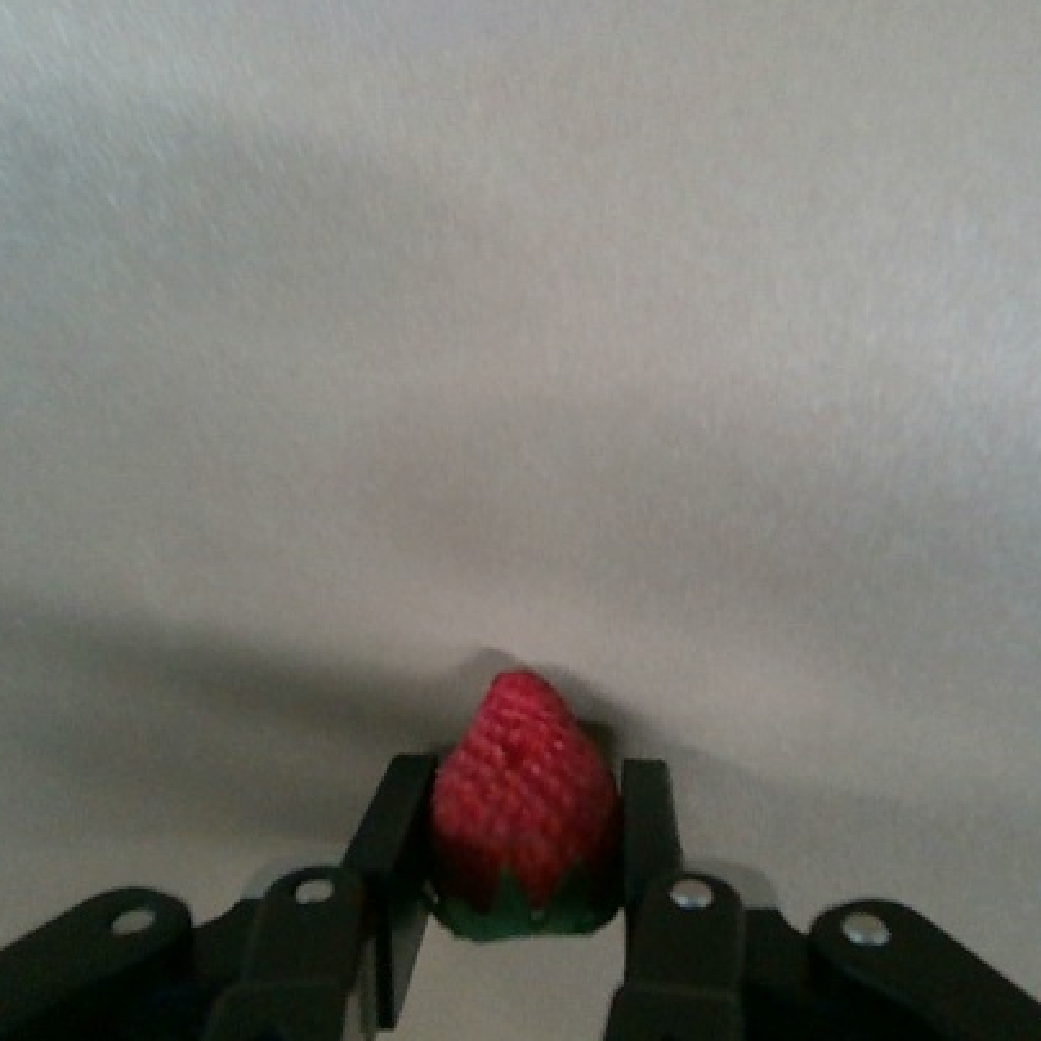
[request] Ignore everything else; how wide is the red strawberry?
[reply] 2.7 centimetres
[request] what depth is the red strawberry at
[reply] 14.0 centimetres
